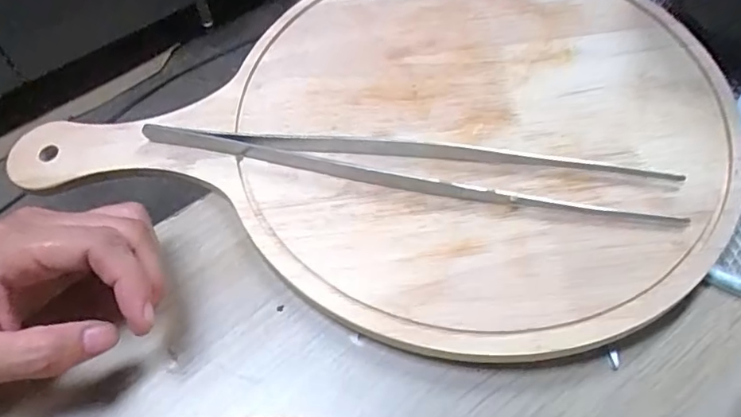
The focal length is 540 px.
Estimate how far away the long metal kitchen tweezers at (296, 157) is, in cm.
30.0
